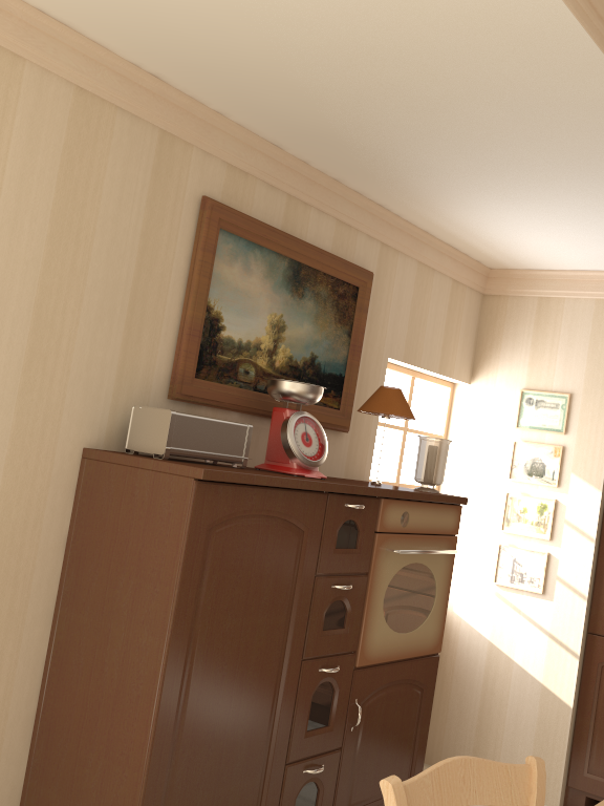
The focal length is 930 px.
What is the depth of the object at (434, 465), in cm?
378.6
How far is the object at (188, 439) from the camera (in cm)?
295.8
